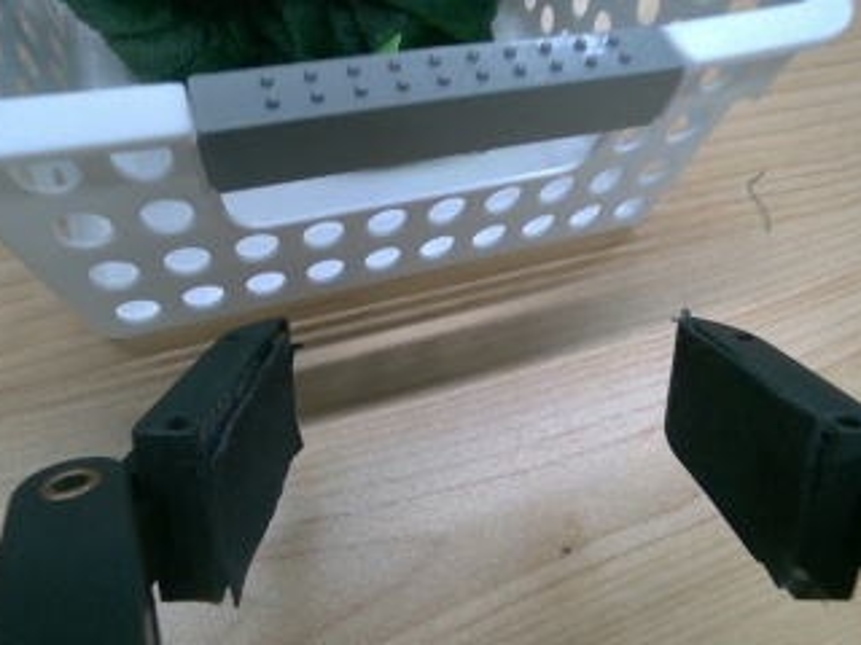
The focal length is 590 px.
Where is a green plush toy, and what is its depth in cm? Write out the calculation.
Position in the image: (178, 38)
Opposite edges: (106, 40), (491, 40)
Apparent size = 491 - 106 = 385 px
Actual size: about 10.7 cm
Depth = focal length * actual size / apparent size = 590 * 10.7 / 385 = 16.4 cm
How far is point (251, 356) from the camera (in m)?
0.09
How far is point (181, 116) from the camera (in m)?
0.08
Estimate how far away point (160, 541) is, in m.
0.07
